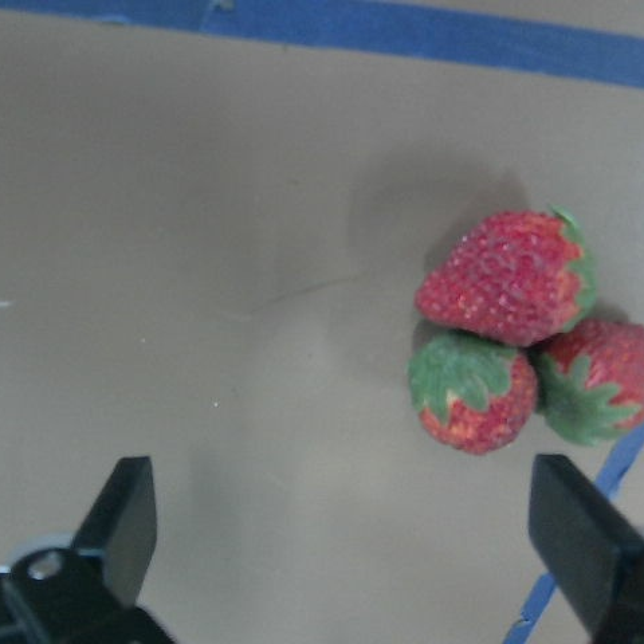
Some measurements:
If the end effector should aim straight at the strawberry at (515, 282), what in-plane move is needed? A rough figure will do. -> right: 0.04 m and up: 0.05 m
What's the depth to the strawberry at (515, 282)? A rough figure will do. -> roughly 0.14 m
